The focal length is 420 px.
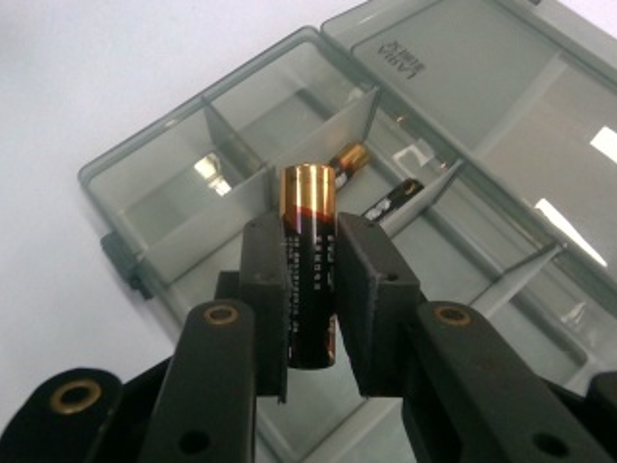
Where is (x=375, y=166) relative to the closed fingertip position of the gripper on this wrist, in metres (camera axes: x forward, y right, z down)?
(0.107, 0.035, -0.040)

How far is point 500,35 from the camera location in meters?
0.255

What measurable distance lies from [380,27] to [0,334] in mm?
256

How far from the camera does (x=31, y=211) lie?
20.2 centimetres

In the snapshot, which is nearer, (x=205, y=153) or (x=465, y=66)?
(x=205, y=153)

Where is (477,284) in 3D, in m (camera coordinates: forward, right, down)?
(0.200, 0.077, 0.024)

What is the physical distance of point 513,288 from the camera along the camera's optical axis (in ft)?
0.526

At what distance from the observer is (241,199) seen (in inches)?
6.90

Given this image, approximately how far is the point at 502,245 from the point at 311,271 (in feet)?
0.487

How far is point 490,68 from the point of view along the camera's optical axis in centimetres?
24.5

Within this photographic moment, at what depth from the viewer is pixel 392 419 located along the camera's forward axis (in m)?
0.177

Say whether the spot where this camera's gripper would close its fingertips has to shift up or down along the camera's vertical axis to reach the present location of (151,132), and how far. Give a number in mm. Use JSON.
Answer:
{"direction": "up", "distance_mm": 49}

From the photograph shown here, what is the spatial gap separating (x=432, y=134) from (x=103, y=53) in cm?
19.5

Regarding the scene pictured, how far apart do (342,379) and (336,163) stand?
100 millimetres

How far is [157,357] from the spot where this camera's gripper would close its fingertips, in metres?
0.107

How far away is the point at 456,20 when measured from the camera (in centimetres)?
25.7

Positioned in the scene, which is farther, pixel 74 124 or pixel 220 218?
pixel 74 124

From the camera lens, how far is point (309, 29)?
0.663 ft

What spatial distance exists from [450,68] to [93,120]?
202mm

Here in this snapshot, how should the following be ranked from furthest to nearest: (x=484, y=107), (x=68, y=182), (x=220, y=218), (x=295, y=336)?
(x=484, y=107), (x=68, y=182), (x=220, y=218), (x=295, y=336)

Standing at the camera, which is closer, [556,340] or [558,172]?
[556,340]

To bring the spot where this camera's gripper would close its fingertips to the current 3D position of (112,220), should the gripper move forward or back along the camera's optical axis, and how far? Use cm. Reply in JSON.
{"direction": "forward", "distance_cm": 4.5}

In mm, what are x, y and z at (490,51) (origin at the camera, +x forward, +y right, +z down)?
(250, 104, -104)

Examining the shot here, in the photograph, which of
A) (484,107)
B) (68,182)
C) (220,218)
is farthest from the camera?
(484,107)

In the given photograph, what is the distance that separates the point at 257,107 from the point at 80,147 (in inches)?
3.92

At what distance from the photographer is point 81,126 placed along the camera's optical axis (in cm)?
22.1

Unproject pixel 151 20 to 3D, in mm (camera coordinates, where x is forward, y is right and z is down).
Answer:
(250, -97, -131)
